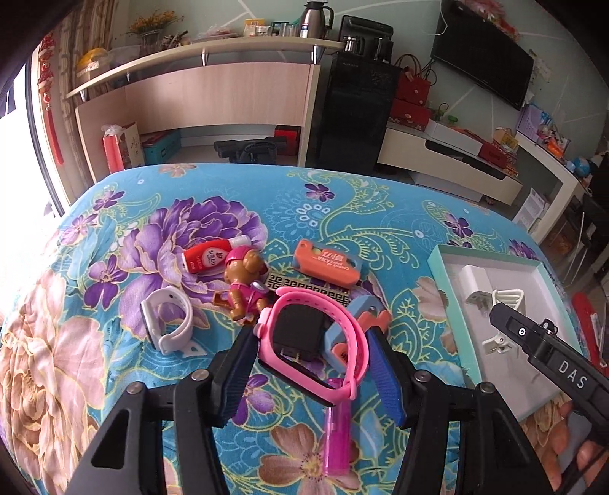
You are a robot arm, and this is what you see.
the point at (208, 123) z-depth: 112 cm.
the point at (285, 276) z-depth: 22 cm.
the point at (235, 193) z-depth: 31 cm.
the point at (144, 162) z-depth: 106 cm.
